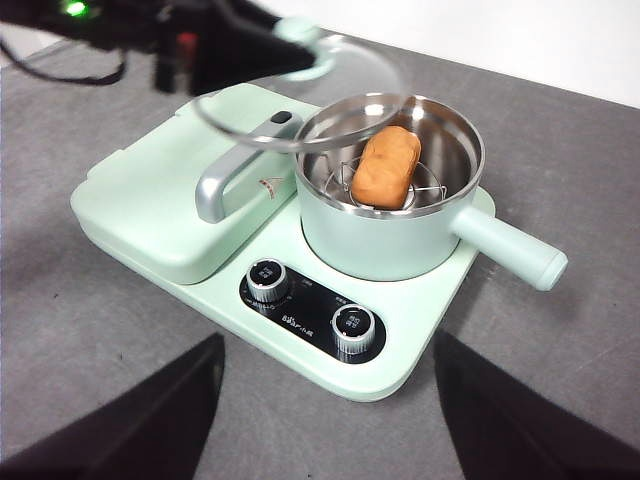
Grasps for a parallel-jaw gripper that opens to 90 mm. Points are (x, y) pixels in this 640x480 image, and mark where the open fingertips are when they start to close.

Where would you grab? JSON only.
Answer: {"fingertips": [[235, 272], [303, 299]]}

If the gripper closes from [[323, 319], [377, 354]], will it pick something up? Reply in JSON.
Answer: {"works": true}

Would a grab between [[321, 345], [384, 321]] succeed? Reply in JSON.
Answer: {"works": true}

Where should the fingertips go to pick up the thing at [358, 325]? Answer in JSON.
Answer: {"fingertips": [[319, 330], [387, 334]]}

